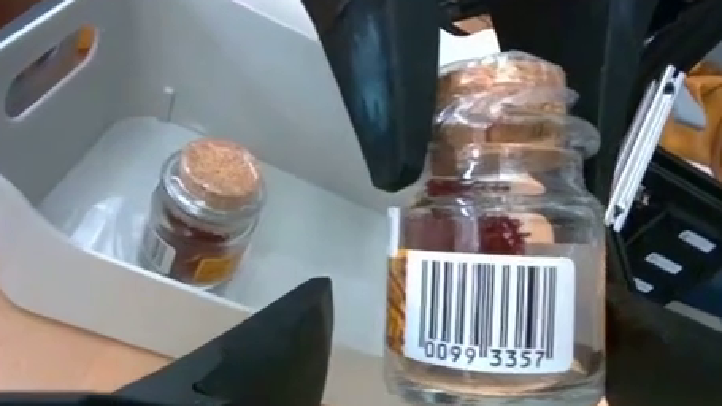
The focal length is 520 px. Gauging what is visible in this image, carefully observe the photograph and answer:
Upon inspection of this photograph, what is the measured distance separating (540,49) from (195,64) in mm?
173

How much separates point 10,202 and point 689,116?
1.166 m

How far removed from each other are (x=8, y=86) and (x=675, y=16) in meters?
0.468

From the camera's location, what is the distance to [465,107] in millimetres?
84

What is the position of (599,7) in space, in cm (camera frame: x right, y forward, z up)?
(5.4, 11.4, 4.5)

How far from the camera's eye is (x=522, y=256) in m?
0.076

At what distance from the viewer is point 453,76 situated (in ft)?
0.283

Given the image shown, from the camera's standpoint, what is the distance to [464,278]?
0.255 ft

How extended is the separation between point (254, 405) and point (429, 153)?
48mm

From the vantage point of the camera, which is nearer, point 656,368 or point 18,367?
point 656,368

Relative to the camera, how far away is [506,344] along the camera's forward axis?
75 mm

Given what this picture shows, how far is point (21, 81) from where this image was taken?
182mm

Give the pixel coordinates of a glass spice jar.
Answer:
(499,275)

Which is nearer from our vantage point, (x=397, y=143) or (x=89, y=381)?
(x=397, y=143)

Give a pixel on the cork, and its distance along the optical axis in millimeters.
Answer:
[503,94], 81 millimeters

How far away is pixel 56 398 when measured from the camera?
1.48 inches

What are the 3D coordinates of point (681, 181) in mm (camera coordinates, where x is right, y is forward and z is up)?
(344, 525, 23)

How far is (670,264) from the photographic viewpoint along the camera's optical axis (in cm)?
55.6
